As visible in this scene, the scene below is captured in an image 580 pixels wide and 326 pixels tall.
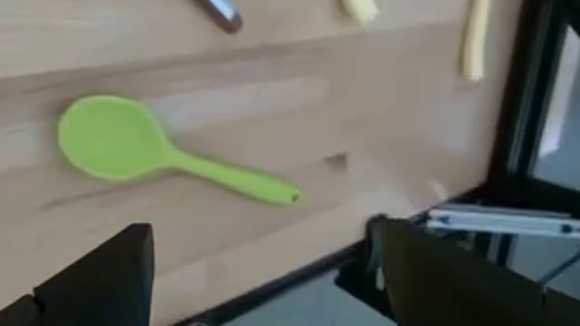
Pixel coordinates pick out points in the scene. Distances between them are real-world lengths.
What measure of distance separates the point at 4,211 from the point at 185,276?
0.140 metres

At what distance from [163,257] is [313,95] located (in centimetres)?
15.4

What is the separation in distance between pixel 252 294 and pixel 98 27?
0.237m

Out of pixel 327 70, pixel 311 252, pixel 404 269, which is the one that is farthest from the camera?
pixel 311 252

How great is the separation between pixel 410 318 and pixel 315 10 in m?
0.298

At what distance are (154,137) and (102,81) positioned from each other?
40 millimetres

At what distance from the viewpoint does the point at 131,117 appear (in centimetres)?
27.0

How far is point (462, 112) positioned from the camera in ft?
1.814

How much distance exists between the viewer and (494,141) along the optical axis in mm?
625

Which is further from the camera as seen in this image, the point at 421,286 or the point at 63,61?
the point at 63,61

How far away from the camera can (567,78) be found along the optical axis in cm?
67.0

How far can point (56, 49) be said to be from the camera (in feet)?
0.802

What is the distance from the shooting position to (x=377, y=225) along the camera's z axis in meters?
0.502

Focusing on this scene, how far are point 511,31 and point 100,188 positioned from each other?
45.3 centimetres

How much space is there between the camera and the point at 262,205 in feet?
1.279

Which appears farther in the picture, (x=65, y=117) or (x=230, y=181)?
(x=230, y=181)

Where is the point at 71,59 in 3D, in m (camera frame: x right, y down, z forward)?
(-0.106, -0.050, 0.252)

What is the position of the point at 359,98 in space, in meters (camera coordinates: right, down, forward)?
(0.051, -0.050, 0.431)

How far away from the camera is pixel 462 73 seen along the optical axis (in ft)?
1.733

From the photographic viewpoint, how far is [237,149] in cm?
35.5

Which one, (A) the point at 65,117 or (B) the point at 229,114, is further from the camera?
(B) the point at 229,114

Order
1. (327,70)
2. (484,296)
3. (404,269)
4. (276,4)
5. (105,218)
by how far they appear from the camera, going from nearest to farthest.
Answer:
(484,296) < (404,269) < (105,218) < (276,4) < (327,70)

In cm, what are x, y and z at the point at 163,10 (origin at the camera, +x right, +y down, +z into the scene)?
(-6.8, -8.1, 28.2)
